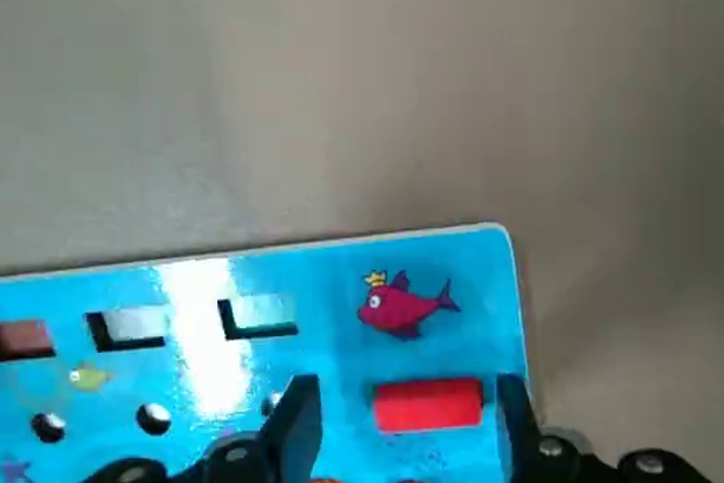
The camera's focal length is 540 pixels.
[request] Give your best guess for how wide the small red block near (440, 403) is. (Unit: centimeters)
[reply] 1.4 centimeters
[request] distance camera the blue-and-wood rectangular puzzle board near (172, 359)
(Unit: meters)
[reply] 0.171 meters
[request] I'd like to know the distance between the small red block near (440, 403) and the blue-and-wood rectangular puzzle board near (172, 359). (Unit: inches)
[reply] 3.5 inches
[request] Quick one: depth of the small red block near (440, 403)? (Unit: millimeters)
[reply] 161 millimeters
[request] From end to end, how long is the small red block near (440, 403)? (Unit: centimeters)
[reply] 3.3 centimeters
